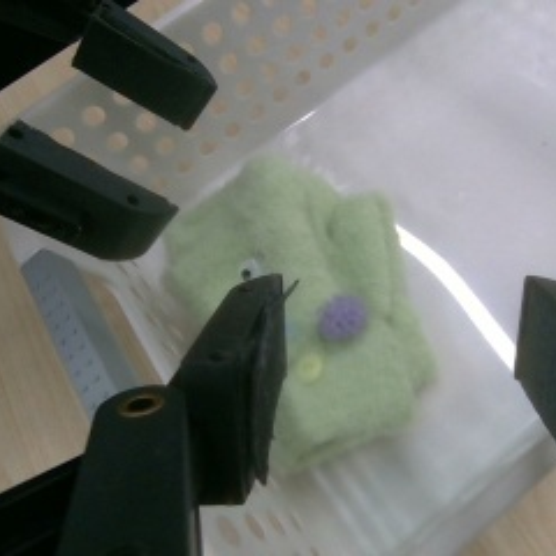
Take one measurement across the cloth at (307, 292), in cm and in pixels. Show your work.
True size ≈ 10.7 cm
Endpoints: (240, 173), (385, 432)
Size in the image = √((385 − 240)² + (432 − 173)²) = 297 px
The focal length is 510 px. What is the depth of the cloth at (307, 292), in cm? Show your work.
Depth = focal length × true size / size in the image = 510 × 10.7 / 297 = 18.4 cm
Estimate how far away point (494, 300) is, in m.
0.213
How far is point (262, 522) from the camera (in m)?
0.154
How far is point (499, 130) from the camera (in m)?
0.246
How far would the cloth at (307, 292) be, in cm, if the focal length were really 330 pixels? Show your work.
Depth = focal length × true size / size in the image = 330 × 10.7 / 297 = 11.9 cm
